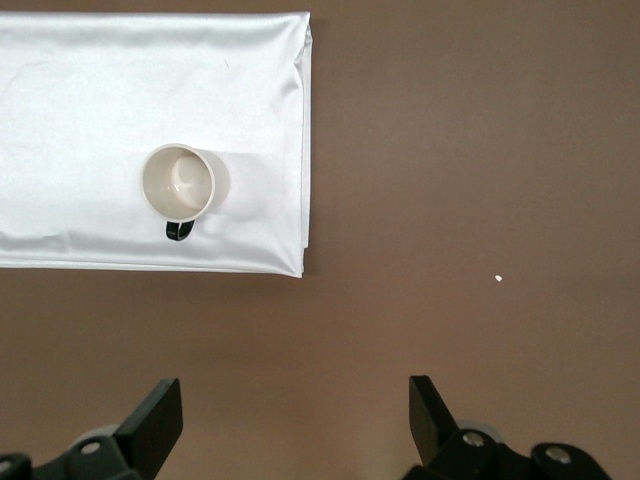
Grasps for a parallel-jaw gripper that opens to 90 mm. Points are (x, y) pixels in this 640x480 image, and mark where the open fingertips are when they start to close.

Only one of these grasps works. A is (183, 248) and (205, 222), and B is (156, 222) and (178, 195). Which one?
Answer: B

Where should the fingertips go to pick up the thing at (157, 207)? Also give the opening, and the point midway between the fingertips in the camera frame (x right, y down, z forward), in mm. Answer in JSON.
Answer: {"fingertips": [[153, 140], [182, 162]], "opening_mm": 46, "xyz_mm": [-196, -115, 492]}

